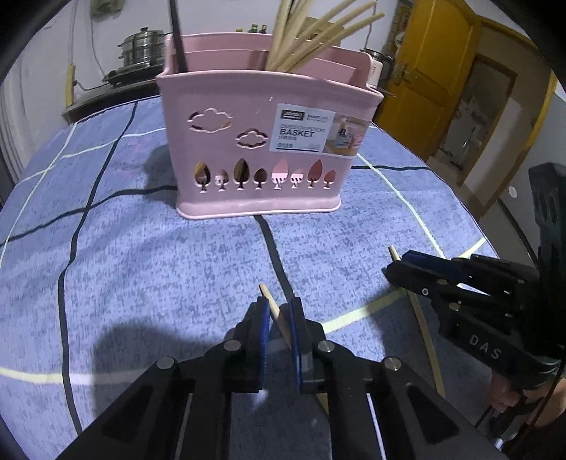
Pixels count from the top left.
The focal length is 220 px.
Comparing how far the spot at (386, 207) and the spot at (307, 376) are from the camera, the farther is the spot at (386, 207).
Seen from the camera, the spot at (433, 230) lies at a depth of 0.199 m.
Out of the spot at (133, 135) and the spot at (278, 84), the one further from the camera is the spot at (133, 135).
